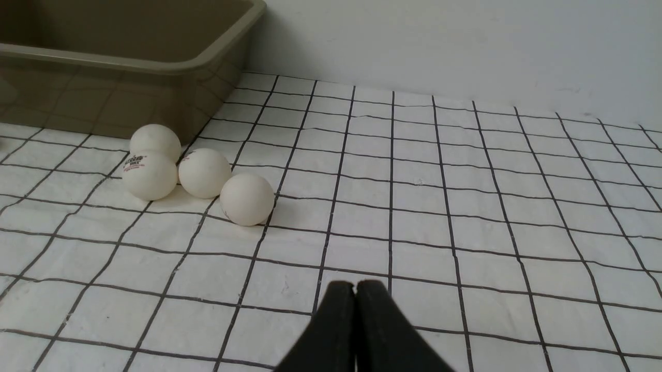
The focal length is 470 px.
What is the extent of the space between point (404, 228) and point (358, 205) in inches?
1.71

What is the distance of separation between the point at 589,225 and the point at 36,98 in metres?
0.49

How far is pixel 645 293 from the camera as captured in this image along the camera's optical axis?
1.088 ft

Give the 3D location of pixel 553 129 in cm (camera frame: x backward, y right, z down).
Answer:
(-52.8, 23.8, -7.3)

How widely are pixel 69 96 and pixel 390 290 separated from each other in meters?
0.32

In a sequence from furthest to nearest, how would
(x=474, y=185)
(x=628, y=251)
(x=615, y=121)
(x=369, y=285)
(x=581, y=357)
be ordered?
(x=615, y=121)
(x=474, y=185)
(x=628, y=251)
(x=581, y=357)
(x=369, y=285)

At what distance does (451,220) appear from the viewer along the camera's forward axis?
38.2 centimetres

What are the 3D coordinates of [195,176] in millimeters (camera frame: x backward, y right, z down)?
(-359, -111, -13)

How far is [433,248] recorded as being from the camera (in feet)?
1.16

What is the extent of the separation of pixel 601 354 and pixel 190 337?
0.25 metres

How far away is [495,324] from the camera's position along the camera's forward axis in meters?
0.30

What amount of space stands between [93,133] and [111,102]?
5.6cm

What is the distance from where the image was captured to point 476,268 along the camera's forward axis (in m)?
0.34

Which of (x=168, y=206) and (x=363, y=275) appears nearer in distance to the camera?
(x=363, y=275)

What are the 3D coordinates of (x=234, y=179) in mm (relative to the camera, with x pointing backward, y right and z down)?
(-347, -79, -11)

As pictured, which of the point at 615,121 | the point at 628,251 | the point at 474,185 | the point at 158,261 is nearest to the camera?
the point at 158,261

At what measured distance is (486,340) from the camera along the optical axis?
0.946ft

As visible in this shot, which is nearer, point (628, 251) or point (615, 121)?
point (628, 251)

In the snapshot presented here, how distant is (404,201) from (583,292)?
5.85 inches

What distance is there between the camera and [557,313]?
31.1 centimetres

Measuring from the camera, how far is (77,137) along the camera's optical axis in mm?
443

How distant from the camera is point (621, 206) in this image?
0.41m

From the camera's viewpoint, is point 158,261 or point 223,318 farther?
point 158,261
